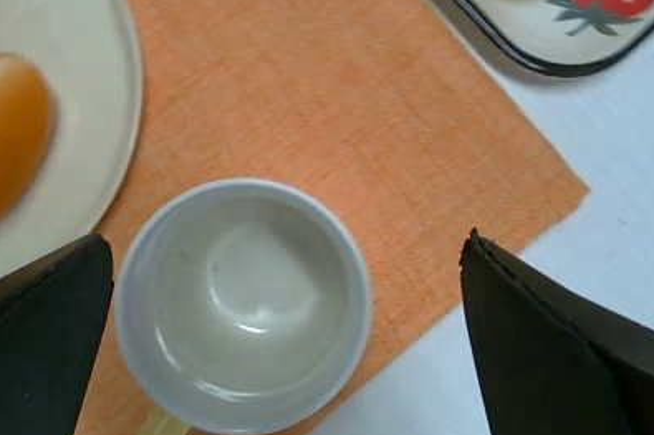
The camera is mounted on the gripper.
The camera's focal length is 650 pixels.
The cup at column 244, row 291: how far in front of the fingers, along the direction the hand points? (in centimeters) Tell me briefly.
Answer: Around 6.5cm to go.
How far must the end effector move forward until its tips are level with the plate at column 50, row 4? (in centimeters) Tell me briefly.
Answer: About 17.4cm, forward only.
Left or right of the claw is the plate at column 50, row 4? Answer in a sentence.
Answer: Pretty sure it's left.
